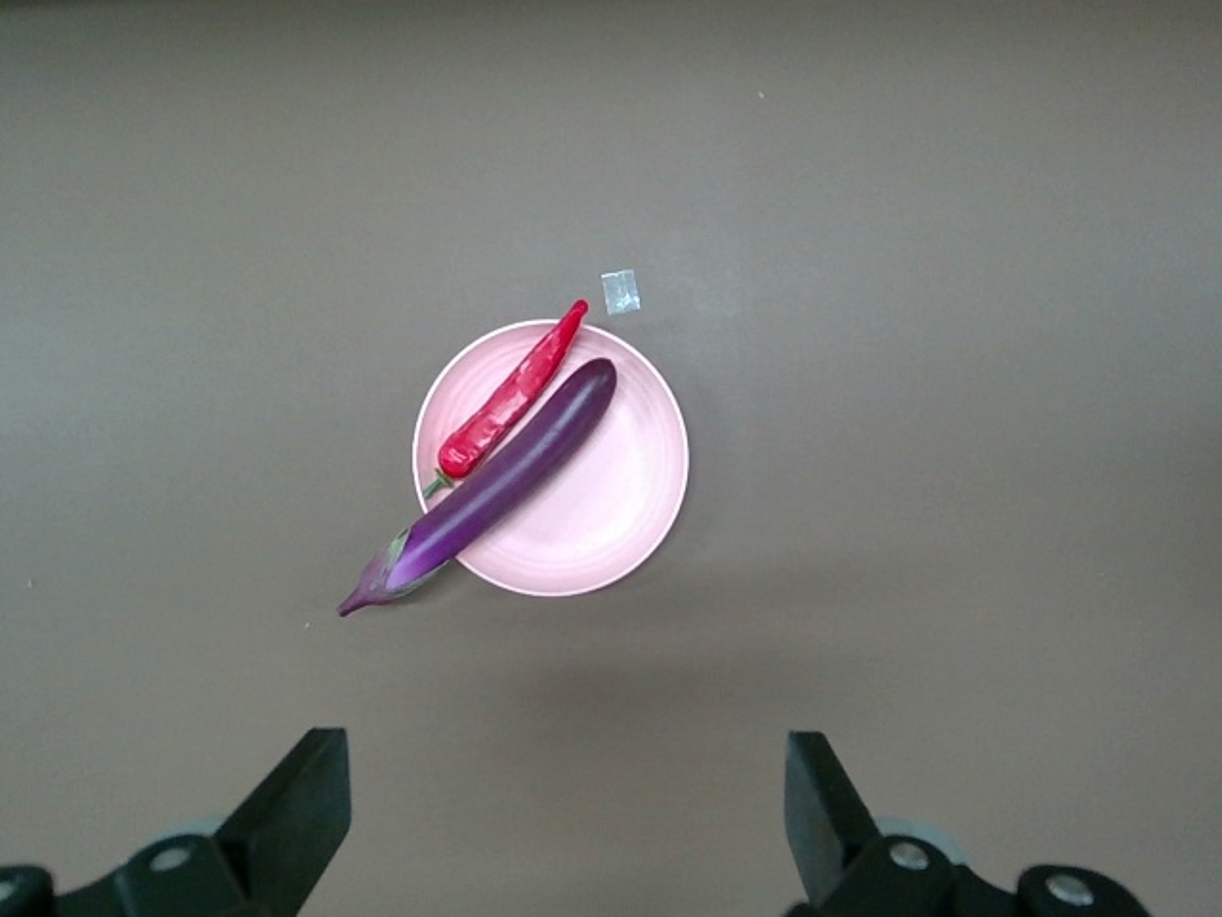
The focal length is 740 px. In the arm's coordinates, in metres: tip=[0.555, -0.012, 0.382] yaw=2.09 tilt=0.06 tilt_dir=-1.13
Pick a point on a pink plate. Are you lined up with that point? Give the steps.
Pink plate: at (600, 516)
Where the gripper would land: (632, 508)
Gap right in the picture ≈ -0.024 m
Gap up in the picture ≈ -0.006 m
Picture right, in the arm's axes = (cos(yaw), sin(yaw)) = (cos(2.09), sin(2.09)) = (-0.496, 0.868)
Picture up, in the arm's axes = (-sin(yaw), cos(yaw)) = (-0.868, -0.496)
Move = gap right × picture right + gap up × picture up = -0.024 × (-0.496, 0.868) + (-0.006) × (-0.868, -0.496) = (0.017, -0.018) m
New position = tip + move = (0.555, -0.012) + (0.017, -0.018) = (0.572, -0.030) m
Distance to move = √(0.017² + (-0.018)²) = 0.025 m
Lined up (within 0.02 m)? 0.025 ≥ 0.02, so no
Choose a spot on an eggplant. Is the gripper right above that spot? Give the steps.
Eggplant: at (548, 440)
Where the gripper would land: (632, 508)
Gap right in the picture ≈ -0.054 m
Gap up in the picture ≈ 0.052 m
Picture right, in the arm's axes = (cos(yaw), sin(yaw)) = (cos(2.09), sin(2.09)) = (-0.496, 0.868)
Picture up, in the arm's axes = (-sin(yaw), cos(yaw)) = (-0.868, -0.496)
Move = gap right × picture right + gap up × picture up = -0.054 × (-0.496, 0.868) + 0.052 × (-0.868, -0.496) = (-0.018, -0.073) m
New position = tip + move = (0.555, -0.012) + (-0.018, -0.073) = (0.537, -0.085) m
Distance to move = √((-0.018)² + (-0.073)²) = 0.075 m
Lined up (within 0.02 m)? 0.075 ≥ 0.02, so no
